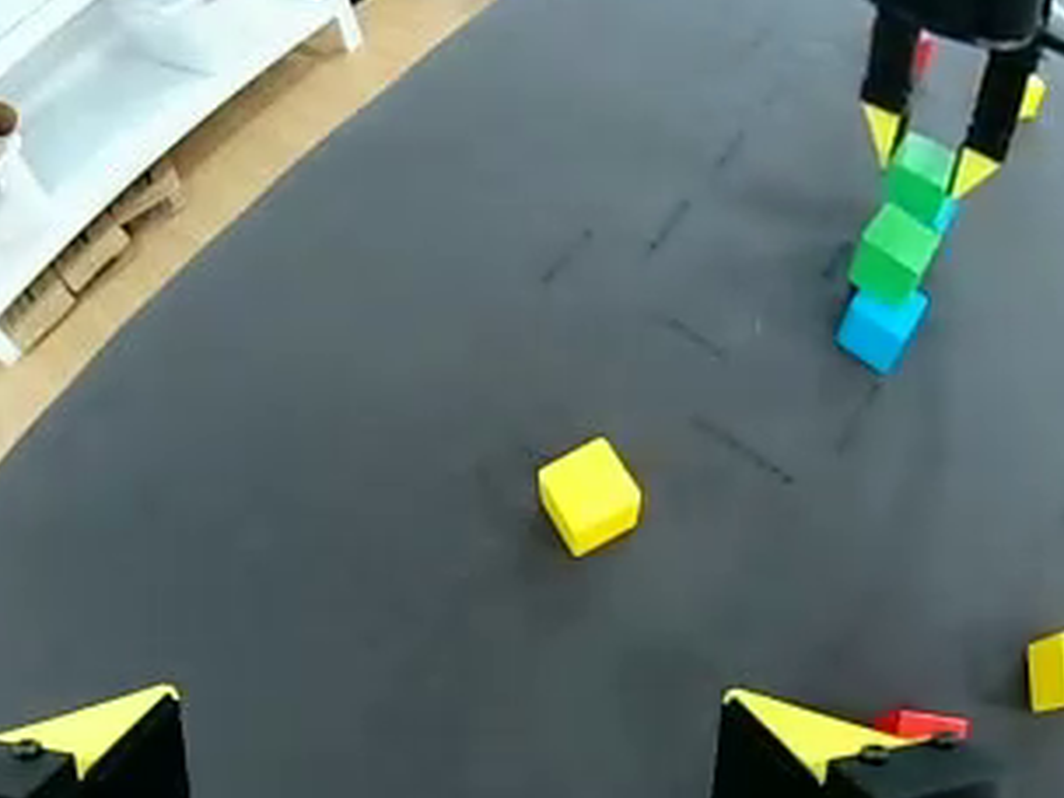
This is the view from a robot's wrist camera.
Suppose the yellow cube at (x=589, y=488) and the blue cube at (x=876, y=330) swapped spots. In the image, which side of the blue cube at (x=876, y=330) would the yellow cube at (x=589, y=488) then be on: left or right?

right

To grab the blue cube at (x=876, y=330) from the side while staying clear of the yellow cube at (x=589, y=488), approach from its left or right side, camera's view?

right

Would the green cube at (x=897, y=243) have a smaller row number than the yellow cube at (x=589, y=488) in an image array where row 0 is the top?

yes

